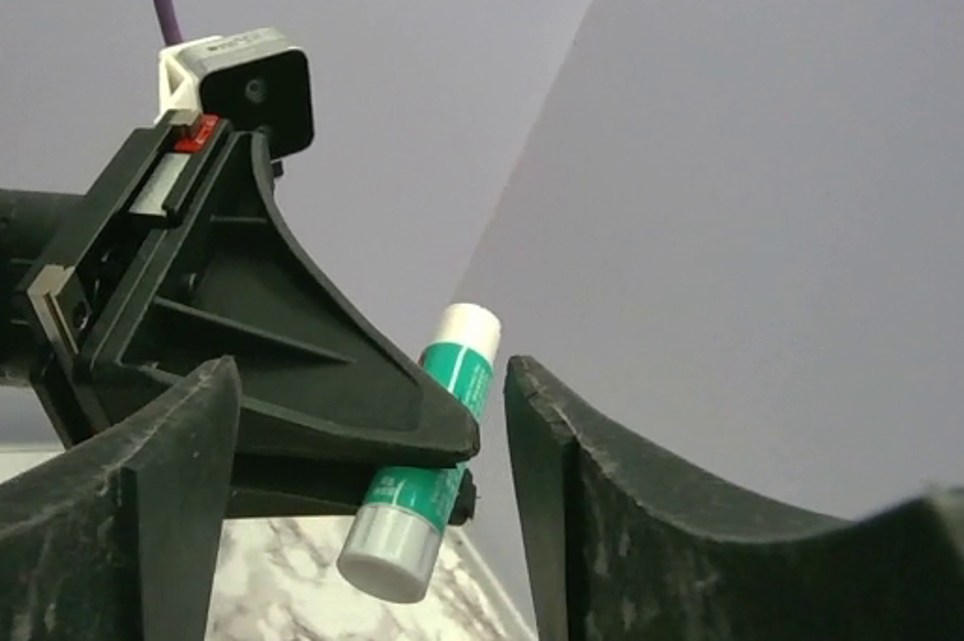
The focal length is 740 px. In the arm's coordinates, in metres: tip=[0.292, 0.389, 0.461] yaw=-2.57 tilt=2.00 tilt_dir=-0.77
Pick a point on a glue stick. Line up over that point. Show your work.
Glue stick: at (396, 536)
Spot straight below the gripper: (334, 447)
Offset right in the image ≈ 0.019 m
Offset up in the image ≈ -0.012 m
Image right, in the arm's axes = (cos(yaw), sin(yaw)) = (cos(-2.57), sin(-2.57)) = (-0.841, -0.541)
Image up, in the arm's axes = (-sin(yaw), cos(yaw)) = (0.541, -0.841)
Move = offset right * image right + offset up * image up = 0.019 * (-0.841, -0.541) + (-0.012) * (0.541, -0.841) = (-0.022, 0.000) m
New position = tip + move = (0.292, 0.389) + (-0.022, 0.000) = (0.270, 0.389) m
Distance to move = sqrt((-0.022)^2 + 0.000^2) = 0.022 m
Lined up before moving (within 0.02 m)? 0.022 >= 0.02, so no
